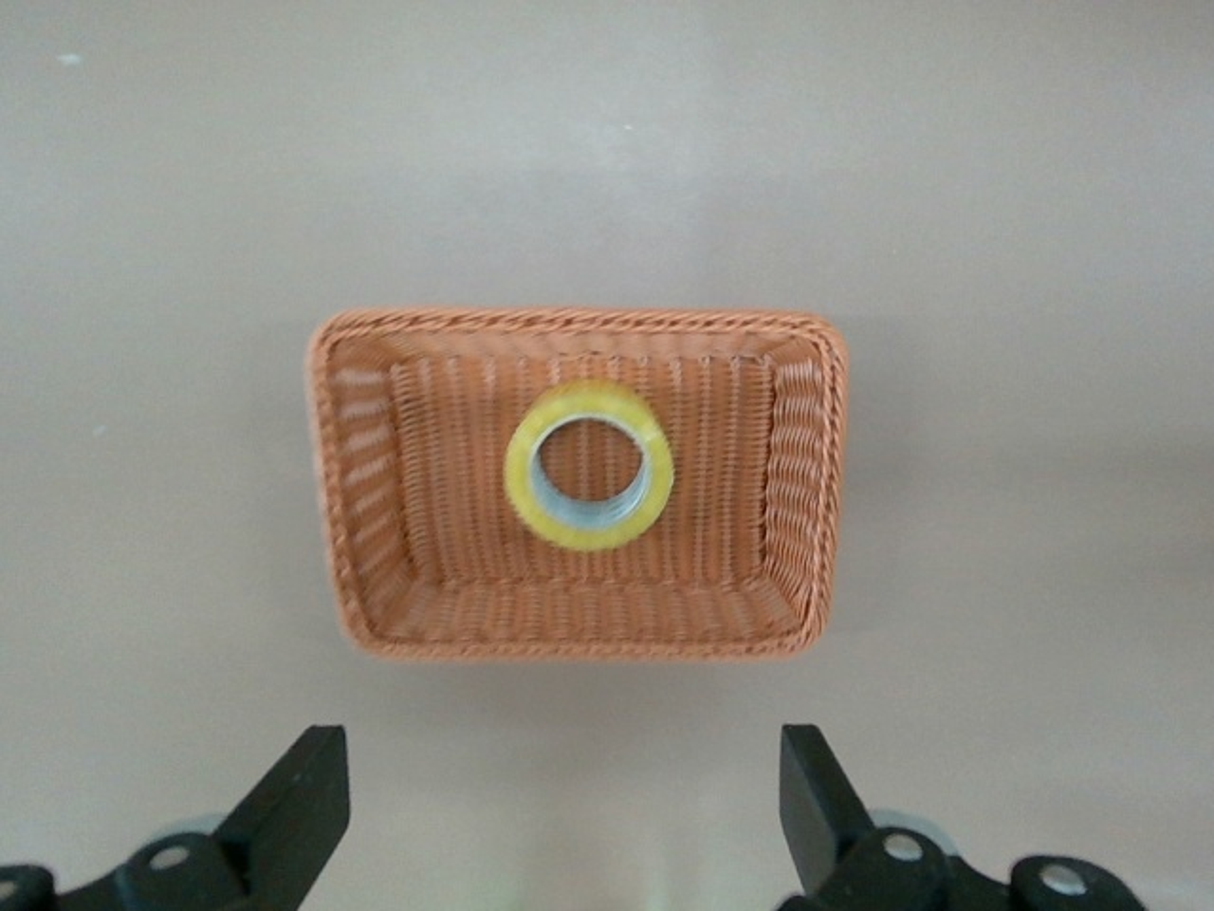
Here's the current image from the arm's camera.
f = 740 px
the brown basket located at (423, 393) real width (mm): 239
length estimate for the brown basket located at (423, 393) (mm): 340
